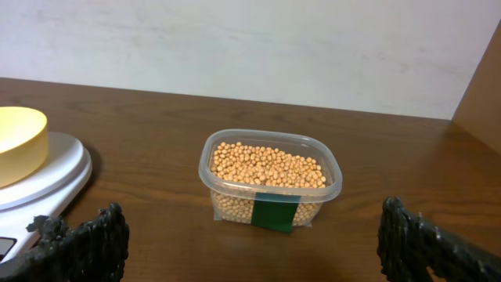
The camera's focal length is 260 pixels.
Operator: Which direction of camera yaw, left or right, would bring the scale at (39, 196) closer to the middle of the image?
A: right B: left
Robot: B: left
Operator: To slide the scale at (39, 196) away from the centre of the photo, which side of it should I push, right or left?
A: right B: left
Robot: A: right
